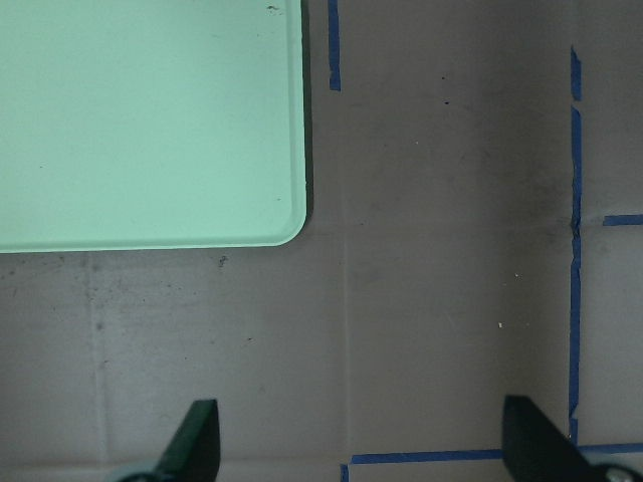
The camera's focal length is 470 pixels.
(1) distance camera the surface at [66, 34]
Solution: 0.439 m.
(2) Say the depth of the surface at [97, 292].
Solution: 0.458 m.
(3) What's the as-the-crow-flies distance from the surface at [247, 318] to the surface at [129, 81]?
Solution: 0.255 m.
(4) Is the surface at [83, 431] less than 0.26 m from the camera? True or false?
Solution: False.
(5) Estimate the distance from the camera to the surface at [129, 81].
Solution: 0.444 m.
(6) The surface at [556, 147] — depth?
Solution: 0.457 m.
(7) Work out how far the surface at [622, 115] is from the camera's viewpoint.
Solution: 0.455 m.
